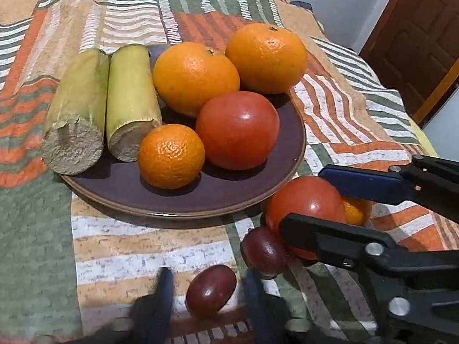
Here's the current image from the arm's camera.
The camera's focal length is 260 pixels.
1. Guess the length of the dark red plum-like fruit. Answer in cm. Number only.
2.8
2. what depth is the purple plate at
Answer in cm. Number only.
14.4
